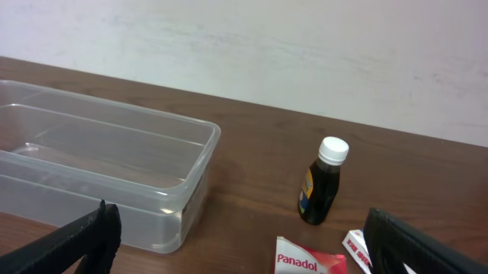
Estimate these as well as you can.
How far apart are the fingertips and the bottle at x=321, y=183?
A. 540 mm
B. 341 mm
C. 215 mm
C. 215 mm

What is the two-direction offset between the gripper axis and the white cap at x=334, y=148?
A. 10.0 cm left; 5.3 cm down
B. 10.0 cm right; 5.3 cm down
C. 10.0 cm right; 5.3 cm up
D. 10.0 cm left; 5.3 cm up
B. 10.0 cm right; 5.3 cm down

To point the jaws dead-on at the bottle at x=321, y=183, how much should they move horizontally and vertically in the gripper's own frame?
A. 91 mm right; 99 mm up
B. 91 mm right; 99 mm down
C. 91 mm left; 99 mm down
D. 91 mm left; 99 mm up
B. 91 mm right; 99 mm down

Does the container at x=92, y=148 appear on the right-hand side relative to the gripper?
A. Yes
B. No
B. No

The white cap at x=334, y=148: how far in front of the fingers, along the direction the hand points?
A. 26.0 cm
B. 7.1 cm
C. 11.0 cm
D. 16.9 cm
D. 16.9 cm

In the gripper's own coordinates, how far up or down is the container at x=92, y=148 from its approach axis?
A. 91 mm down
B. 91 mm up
A. 91 mm down

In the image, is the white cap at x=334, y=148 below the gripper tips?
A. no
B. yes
A. no

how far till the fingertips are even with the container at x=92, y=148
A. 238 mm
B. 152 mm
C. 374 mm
A. 238 mm

